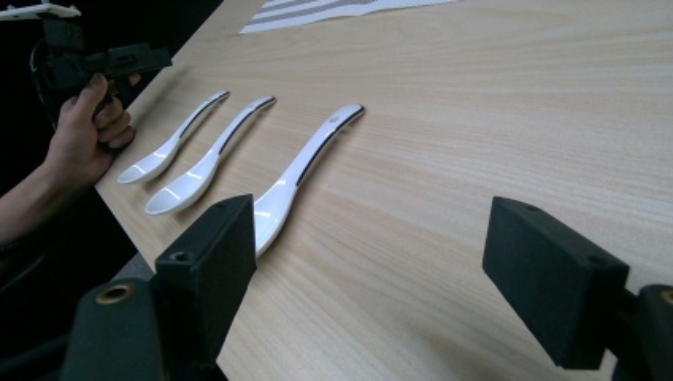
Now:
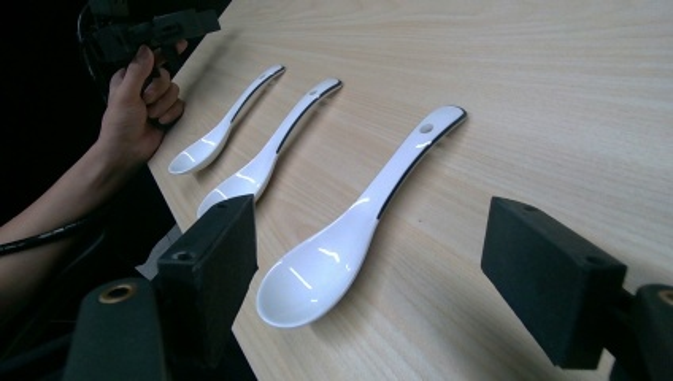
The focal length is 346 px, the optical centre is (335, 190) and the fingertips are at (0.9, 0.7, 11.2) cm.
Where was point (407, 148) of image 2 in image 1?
[318, 136]
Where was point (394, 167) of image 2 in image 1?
[308, 151]
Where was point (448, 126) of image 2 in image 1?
[349, 117]
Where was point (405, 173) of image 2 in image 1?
[316, 154]
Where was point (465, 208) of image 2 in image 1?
[363, 172]
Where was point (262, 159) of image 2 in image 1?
[207, 160]
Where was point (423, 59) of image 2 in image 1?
[335, 76]
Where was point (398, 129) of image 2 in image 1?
[315, 126]
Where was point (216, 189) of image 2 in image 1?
[164, 189]
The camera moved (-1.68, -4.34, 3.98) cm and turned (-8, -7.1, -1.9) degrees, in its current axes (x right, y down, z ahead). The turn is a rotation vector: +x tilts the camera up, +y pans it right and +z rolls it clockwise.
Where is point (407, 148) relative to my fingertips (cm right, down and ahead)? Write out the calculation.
Match in image 1: (318, 136)
Lens distortion: small
Corrected for the turn = (318, 136) rotated by (8, 7.1, 1.9) degrees = (364, 85)
Parallax in y = 85 - 148 = -63 px
Pixels from centre = 85 - 190 = -105 px
Depth = (focal length * move down - pixels from centre * move ahead) / parallax = (346 * (-4.34) - (-105) * 3.98) / (-63) = (-1501.64 - (-417.9)) / (-63) = -1083.74 / (-63) = 17.2 cm
Right of the camera = (x - centre x) * depth / focal length = (407 - 335) * 17.2 / 346 = 3.6 cm
Down from the camera = (y - centre y) * depth / focal length = (148 - 190) * 17.2 / 346 = -2.1 cm
Offset = (right, down, depth) - fingertips = (3.6, -2.1, 17.2) - (0.9, 0.7, 11.2) = (2.7, -2.8, 6.0) cm
Is that point where the fingertips would close? no
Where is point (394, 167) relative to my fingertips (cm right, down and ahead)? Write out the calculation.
Match in image 1: (308, 151)
Lens distortion: small
Corrected for the turn = (308, 151) rotated by (8, 7.1, 1.9) degrees = (353, 101)
Parallax in y = 101 - 167 = -66 px
Pixels from centre = 101 - 190 = -89 px
Depth = (focal length * move down - pixels from centre * move ahead) / parallax = (346 * (-4.34) - (-89) * 3.98) / (-66) = (-1501.64 - (-354.22)) / (-66) = -1147.42 / (-66) = 17.4 cm
Right of the camera = (x - centre x) * depth / focal length = (394 - 335) * 17.4 / 346 = 3.0 cm
Down from the camera = (y - centre y) * depth / focal length = (167 - 190) * 17.4 / 346 = -1.2 cm
Offset = (right, down, depth) - fingertips = (3.0, -1.2, 17.4) - (0.9, 0.7, 11.2) = (2.1, -1.9, 6.2) cm
Is that point where the fingertips would close? no
